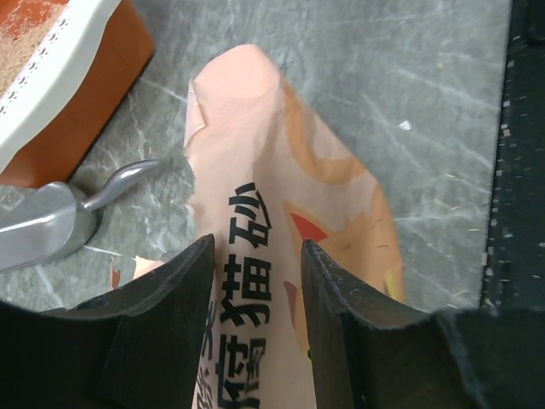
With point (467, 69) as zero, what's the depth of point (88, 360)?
Approximately -242 mm.
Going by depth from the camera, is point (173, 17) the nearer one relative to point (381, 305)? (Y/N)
N.
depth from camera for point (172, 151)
Approximately 365 mm.
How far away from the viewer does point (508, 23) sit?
Approximately 294 mm.
